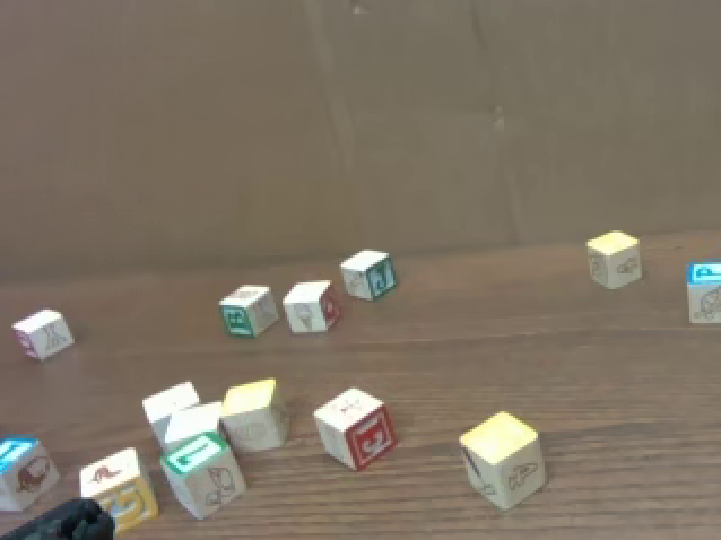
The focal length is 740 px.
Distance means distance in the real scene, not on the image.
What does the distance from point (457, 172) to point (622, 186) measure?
142 millimetres

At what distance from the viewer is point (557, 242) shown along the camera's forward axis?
0.623 metres

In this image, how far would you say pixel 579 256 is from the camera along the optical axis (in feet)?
1.921

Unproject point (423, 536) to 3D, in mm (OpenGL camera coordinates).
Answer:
(31, -128, -352)

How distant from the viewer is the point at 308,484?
0.416 m

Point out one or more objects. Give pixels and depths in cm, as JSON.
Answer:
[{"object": "brown cardboard wall", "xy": [685, 50], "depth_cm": 51.1}]

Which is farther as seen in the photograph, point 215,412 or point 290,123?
point 290,123

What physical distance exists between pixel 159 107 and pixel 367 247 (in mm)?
236

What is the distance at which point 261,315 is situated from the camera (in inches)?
23.80

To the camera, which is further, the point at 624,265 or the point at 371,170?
the point at 371,170

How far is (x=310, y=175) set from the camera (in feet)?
2.283

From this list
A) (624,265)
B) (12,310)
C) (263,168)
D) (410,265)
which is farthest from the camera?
(12,310)

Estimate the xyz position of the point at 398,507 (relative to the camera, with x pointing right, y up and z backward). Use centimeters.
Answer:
(2.1, -12.1, -37.6)

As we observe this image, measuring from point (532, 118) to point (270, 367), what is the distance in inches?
11.11

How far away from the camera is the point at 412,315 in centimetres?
56.7

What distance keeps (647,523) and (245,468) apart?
9.28 inches

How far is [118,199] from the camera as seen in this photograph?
0.817 meters

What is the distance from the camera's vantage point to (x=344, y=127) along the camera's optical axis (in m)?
0.658
